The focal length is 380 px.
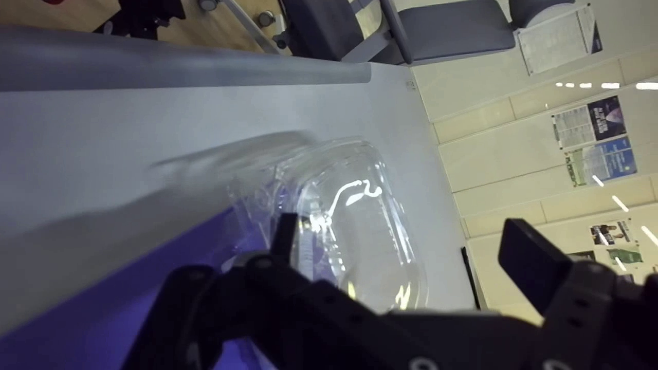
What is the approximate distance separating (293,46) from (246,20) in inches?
11.77

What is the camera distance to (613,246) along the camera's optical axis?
14.136ft

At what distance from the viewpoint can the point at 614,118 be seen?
407.3 centimetres

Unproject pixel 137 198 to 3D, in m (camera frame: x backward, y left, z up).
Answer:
(-0.190, 0.097, -0.006)

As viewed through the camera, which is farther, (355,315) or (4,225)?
(4,225)

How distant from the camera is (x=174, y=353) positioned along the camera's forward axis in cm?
8.0

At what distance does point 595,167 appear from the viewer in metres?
4.219

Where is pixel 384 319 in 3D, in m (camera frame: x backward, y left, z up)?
(-0.085, -0.012, -0.030)

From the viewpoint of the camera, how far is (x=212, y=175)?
9.43 inches

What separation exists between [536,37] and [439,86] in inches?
43.79

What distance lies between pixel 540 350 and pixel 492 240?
16.679ft

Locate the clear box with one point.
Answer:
[360, 241]

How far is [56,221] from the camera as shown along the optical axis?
0.508ft

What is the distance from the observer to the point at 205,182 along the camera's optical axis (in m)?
0.233

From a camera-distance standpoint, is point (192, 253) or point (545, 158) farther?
point (545, 158)

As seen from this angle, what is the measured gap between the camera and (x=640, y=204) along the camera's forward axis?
13.613ft

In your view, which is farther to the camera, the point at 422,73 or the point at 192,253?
the point at 422,73

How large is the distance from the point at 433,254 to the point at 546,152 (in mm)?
4366
